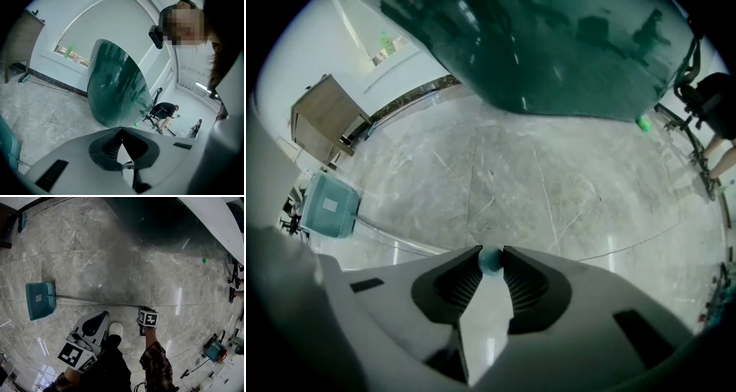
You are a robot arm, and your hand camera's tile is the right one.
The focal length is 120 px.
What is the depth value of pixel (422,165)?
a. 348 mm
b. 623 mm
a
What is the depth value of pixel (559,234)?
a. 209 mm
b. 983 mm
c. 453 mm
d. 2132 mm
a
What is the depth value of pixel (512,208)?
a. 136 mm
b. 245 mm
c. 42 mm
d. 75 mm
b
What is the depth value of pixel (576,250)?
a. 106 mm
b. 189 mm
b
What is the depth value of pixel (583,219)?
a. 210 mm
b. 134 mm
a
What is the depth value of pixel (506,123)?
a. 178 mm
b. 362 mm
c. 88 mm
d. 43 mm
b
